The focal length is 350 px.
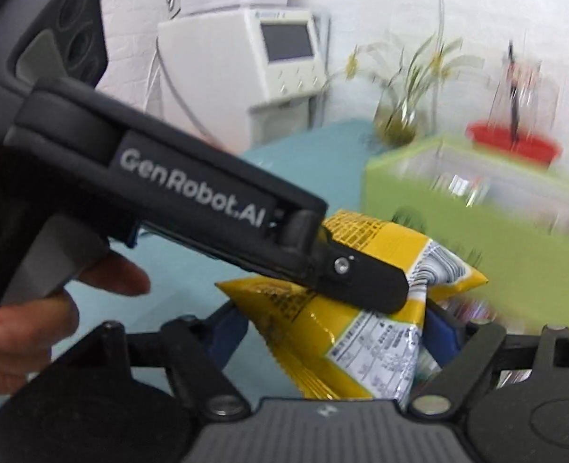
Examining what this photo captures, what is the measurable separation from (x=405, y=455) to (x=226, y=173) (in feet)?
0.204

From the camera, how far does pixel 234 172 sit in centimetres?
7.1

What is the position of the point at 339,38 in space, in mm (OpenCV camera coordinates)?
(124, -479, 771)

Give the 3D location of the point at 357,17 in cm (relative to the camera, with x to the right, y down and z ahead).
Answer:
(15.9, -50.9, 71.3)

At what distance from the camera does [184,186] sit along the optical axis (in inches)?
2.78

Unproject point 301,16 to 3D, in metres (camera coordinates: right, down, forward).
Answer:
(0.026, -0.519, 0.736)

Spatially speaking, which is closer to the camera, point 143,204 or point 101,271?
point 143,204

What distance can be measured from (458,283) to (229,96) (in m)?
0.745

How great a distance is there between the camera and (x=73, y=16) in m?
0.092

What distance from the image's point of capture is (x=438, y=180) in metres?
0.414

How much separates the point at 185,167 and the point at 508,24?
73.2cm

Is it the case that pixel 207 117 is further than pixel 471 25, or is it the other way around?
pixel 207 117

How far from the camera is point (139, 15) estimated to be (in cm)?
86.4

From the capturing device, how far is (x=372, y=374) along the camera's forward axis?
112mm

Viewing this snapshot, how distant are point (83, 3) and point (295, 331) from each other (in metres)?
0.144

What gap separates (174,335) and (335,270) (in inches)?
2.00

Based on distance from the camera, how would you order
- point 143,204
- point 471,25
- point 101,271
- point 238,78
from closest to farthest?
point 143,204 → point 101,271 → point 471,25 → point 238,78

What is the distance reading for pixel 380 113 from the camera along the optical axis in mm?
641

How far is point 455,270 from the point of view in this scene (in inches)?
5.39

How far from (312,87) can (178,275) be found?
0.623 m

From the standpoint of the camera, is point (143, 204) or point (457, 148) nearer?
point (143, 204)

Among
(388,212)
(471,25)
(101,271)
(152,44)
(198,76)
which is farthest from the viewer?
(152,44)

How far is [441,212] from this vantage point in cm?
26.4
